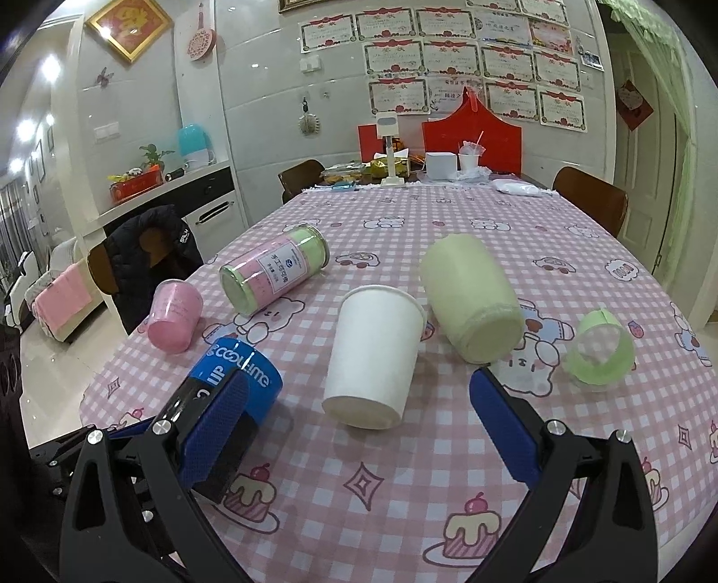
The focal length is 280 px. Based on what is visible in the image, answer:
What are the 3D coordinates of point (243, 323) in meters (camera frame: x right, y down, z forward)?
(-0.133, 0.036, 0.305)

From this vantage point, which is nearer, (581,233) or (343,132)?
(581,233)

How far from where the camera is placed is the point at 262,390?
175mm

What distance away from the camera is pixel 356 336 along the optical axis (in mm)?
182

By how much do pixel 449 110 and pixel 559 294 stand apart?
1.121 meters

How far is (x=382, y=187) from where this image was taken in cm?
77.5

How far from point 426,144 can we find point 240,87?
3.485 ft

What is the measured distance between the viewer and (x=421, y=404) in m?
0.196

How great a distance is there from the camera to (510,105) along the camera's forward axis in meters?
0.911

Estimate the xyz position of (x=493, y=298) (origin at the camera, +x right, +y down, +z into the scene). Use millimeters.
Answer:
(100, 4, 187)

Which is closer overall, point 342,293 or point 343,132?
point 342,293

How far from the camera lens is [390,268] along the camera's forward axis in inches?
14.66

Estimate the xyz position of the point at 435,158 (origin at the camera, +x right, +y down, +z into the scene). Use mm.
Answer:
(255, -437, 807)

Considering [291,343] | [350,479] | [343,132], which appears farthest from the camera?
[343,132]

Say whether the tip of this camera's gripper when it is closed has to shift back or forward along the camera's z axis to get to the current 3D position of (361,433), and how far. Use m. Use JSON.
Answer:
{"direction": "forward", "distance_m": 0.052}

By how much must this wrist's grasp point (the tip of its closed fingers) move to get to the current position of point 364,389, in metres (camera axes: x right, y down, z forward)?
(0.003, 0.021, 0.029)

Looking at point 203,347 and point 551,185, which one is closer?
point 203,347

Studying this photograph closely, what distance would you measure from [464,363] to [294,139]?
1.391 meters

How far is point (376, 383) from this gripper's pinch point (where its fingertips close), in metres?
0.038

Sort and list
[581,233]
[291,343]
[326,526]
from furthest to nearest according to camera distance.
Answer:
[581,233] > [291,343] > [326,526]

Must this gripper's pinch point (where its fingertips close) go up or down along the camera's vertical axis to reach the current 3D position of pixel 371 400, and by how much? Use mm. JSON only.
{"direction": "down", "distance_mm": 26}

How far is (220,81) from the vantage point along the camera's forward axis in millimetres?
1080

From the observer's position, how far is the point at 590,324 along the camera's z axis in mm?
164

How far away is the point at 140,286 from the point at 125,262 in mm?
104

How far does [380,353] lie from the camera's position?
17.4cm

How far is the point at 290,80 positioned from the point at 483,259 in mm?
1401

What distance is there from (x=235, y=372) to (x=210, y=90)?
1.742 metres
